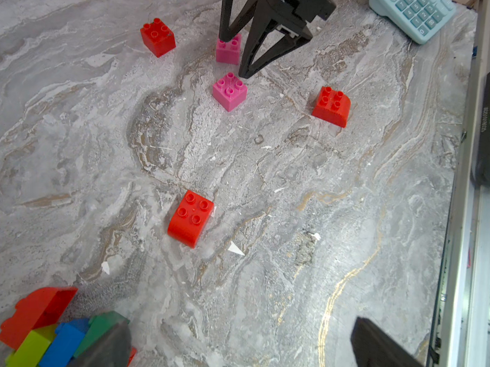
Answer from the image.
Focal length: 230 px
### If you cropped rows off the bottom of the photo one at a time, which of the pink brick seen at 230,89 or the lego seen at 186,224 would disappear first?
the lego

### When handing tools across in bottom-to-top image order, which of the lego seen at 186,224 or the pink brick seen at 230,89 passes over last?
the pink brick

